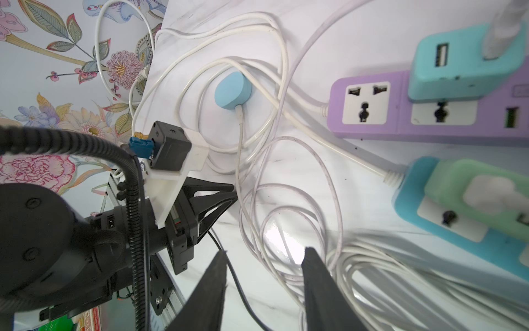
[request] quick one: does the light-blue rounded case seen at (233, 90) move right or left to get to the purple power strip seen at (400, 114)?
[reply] right
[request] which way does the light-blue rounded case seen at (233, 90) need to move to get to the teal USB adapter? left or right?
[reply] right
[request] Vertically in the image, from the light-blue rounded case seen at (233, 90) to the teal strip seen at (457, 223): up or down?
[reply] down
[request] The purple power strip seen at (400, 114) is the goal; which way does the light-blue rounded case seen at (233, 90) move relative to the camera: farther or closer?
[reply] closer
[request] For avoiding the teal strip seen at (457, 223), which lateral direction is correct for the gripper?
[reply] left
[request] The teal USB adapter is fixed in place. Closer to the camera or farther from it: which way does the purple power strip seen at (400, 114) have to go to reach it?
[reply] closer
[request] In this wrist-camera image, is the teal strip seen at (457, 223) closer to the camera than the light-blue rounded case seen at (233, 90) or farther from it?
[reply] closer
